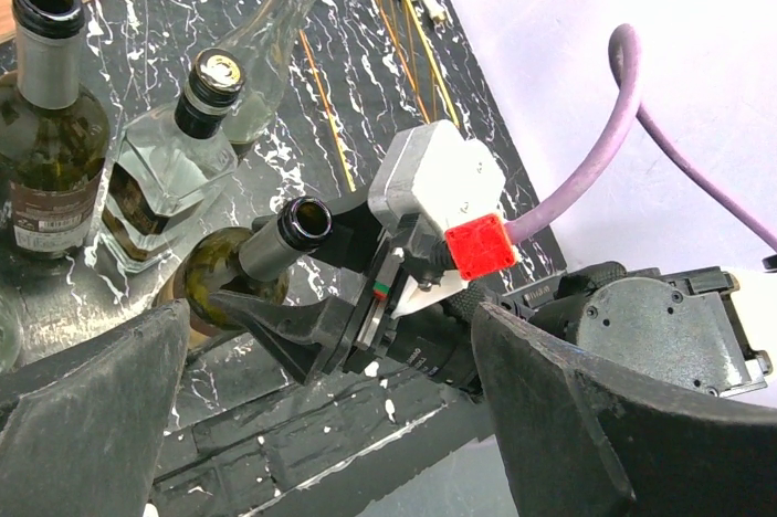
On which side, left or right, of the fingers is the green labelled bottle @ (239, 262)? Should be left.
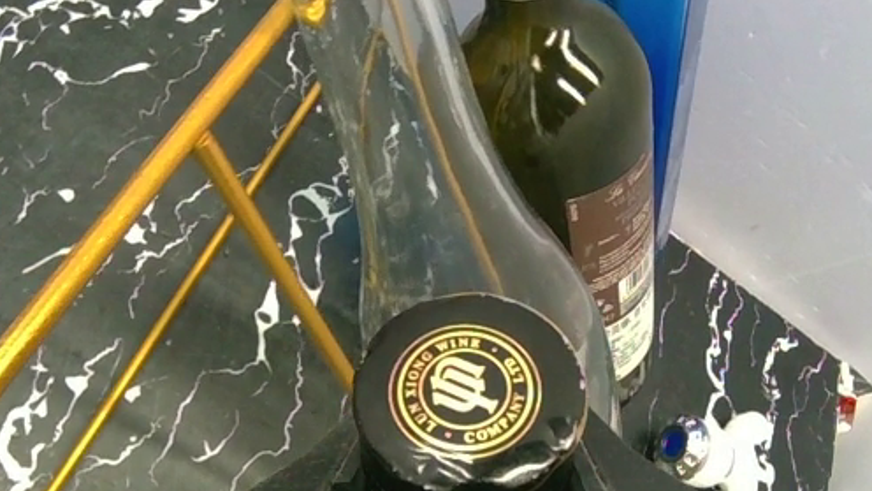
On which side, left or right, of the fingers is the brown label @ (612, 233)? Should be right.
